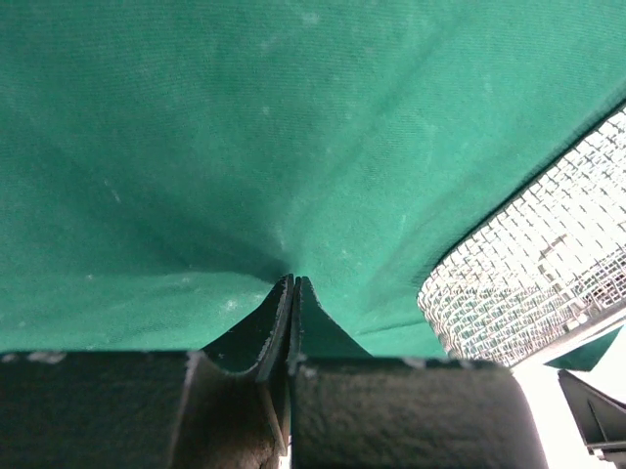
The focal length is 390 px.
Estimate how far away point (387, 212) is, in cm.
14.6
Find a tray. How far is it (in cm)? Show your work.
Position in the image: (528, 273)
Endpoints: (510, 202), (616, 326)
Apparent size = √((616 − 510)² + (326 − 202)²) = 163 px
Actual size ≈ 6.7 cm
Depth = focal length × actual size ÷ apparent size = 390 × 6.7 ÷ 163 = 16.0 cm
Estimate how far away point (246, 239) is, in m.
0.127
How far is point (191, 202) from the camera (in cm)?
10.4
